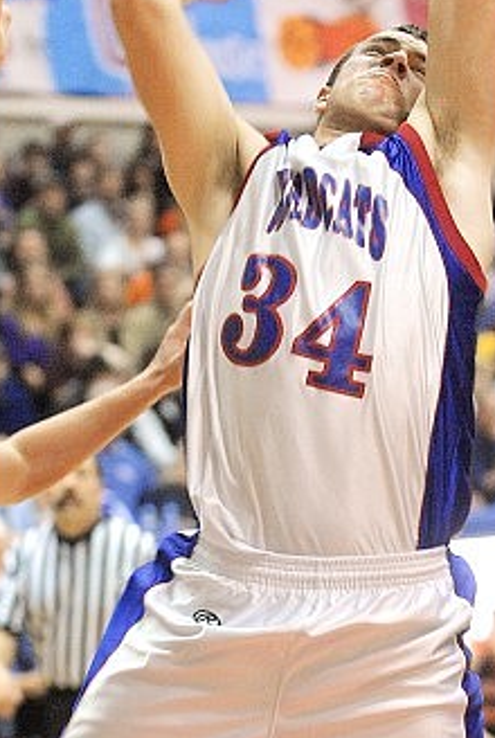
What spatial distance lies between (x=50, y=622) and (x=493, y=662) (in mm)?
4545

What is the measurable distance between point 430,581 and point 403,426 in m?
0.28

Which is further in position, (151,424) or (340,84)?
(151,424)

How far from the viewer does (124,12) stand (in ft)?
14.0

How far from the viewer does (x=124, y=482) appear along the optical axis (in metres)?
13.4

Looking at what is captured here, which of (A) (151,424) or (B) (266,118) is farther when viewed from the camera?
(B) (266,118)

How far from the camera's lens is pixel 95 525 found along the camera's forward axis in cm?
919

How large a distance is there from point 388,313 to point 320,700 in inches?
26.6

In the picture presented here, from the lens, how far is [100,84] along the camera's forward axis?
17.4 meters

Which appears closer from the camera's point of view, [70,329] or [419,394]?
[419,394]

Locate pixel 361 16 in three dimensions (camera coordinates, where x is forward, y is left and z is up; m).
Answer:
(18.71, -0.87, 2.69)

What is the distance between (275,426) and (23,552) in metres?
5.28

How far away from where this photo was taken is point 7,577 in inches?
372

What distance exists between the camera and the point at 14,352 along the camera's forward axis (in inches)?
556

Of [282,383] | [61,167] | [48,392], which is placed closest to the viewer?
[282,383]

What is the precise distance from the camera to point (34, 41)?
17.0 m

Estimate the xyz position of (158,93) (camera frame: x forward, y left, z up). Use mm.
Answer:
(4325, 156, 486)

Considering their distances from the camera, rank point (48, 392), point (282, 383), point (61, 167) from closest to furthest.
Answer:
point (282, 383)
point (48, 392)
point (61, 167)

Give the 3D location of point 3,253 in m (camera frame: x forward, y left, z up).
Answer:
(15.47, 1.54, 0.73)

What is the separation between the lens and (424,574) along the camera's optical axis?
423 centimetres

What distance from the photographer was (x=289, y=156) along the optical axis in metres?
4.32

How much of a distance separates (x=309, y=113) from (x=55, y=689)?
33.4ft

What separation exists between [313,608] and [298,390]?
1.22 ft
